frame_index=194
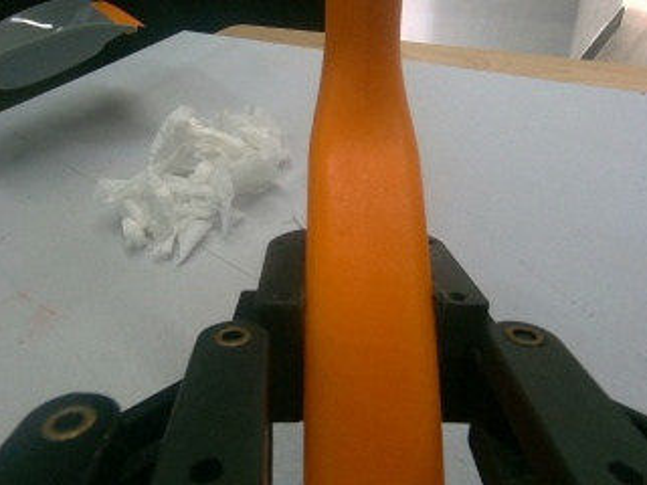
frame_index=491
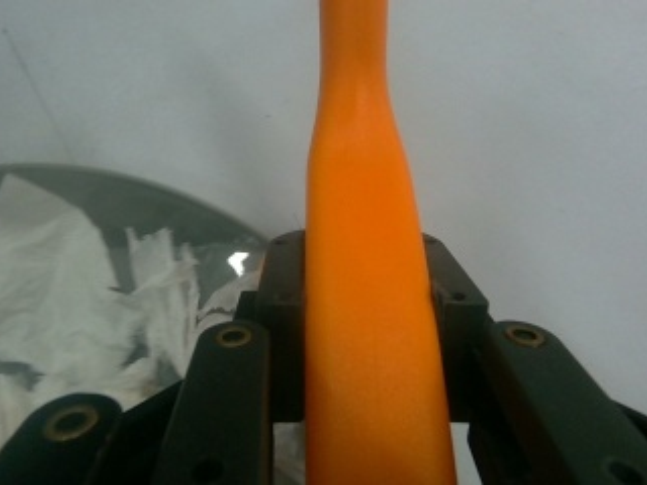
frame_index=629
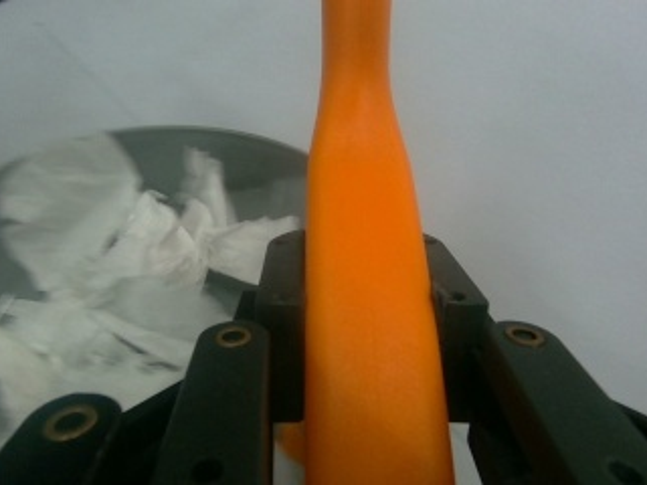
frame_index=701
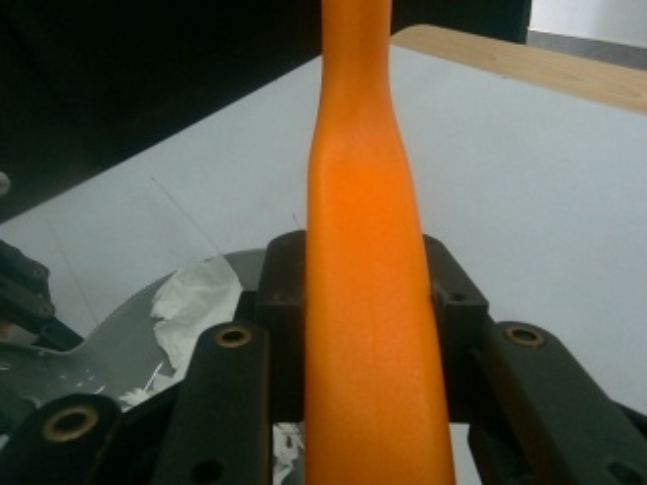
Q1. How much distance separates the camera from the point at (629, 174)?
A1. approximately 29.1 cm

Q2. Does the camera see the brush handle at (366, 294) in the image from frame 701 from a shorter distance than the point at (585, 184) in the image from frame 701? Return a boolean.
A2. true

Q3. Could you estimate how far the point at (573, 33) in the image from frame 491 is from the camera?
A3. approximately 21.4 cm

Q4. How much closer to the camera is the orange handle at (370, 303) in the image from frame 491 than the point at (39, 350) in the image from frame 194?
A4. 15.5 cm

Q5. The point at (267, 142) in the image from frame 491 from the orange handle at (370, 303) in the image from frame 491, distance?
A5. approximately 12.9 cm

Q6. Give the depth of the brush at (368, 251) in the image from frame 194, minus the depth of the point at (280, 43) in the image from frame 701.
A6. -100.8 cm

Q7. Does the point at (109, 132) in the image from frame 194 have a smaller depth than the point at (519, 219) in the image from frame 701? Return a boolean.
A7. false

